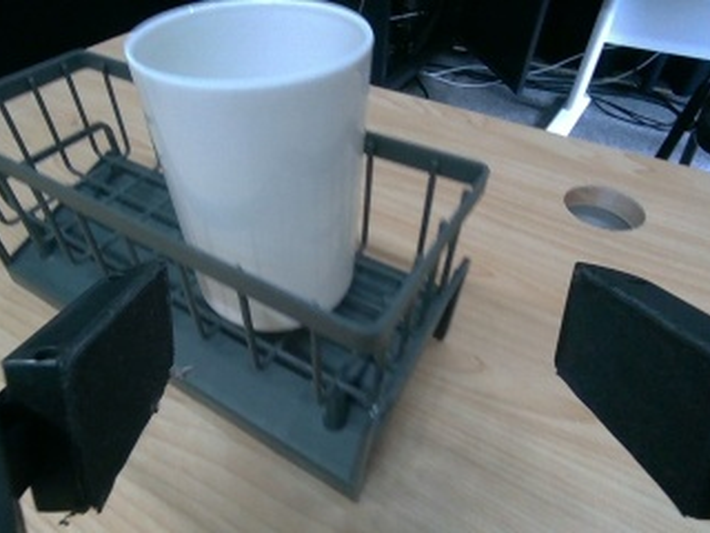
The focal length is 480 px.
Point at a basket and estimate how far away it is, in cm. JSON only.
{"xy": [67, 198], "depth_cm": 17.4}
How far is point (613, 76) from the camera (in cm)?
175.0
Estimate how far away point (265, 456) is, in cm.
20.4
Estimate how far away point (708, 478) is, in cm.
6.3
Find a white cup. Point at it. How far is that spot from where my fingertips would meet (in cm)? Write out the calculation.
Where the fingertips would meet: pixel (354, 294), depth ≈ 11.2 cm
White cup: pixel (249, 67), depth ≈ 17.9 cm
Ahead = object depth − fingertip depth = 17.9 − 11.2 = 6.7 cm
Right of the fingertips ≈ -3.4 cm
Down from the fingertips ≈ -8.0 cm
Total distance = √(ahead² + right² + down²) = √(6.7² + (-3.4)² + (-8.0)²) = 11.0 cm
